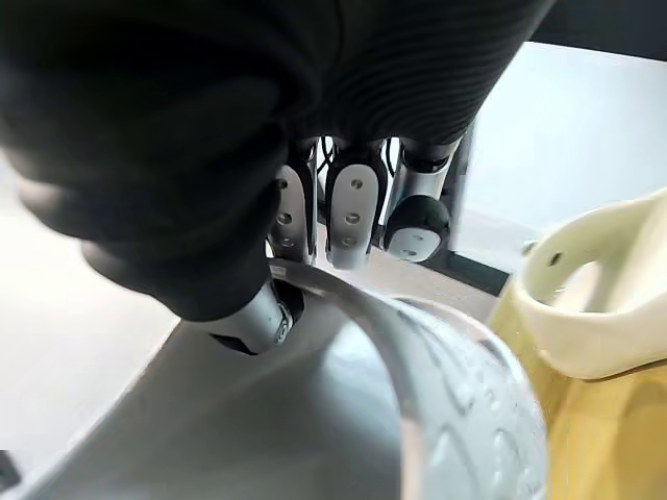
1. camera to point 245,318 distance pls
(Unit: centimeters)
8.4 centimeters
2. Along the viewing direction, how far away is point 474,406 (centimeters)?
9.7 centimeters
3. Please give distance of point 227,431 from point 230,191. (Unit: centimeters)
12.0 centimeters
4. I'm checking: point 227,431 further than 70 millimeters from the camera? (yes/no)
yes
